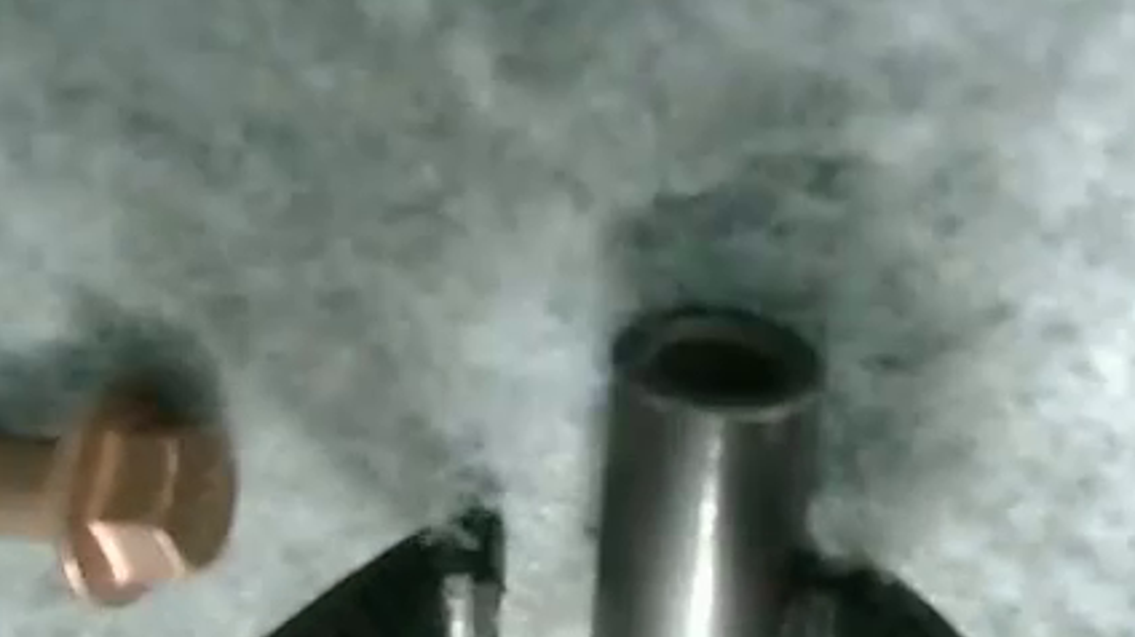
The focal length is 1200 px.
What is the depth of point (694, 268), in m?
0.101
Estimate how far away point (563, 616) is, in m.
0.120
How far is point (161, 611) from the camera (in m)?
0.124
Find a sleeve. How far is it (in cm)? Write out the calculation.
Pixel: (708, 515)
Edge pixels: (597, 506), (805, 525)
Apparent span = √((805 - 597)² + (525 - 506)²) = 209 px
Real span ≈ 1.8 cm
Distance = focal length · real span / apparent span = 1200 · 1.8 / 209 = 10.3 cm
